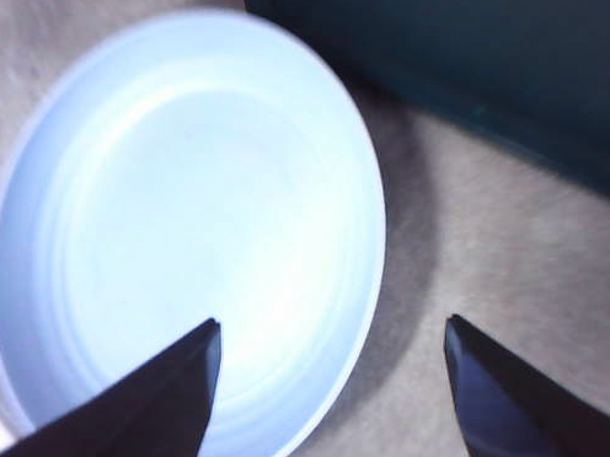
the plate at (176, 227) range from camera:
26.5 centimetres.
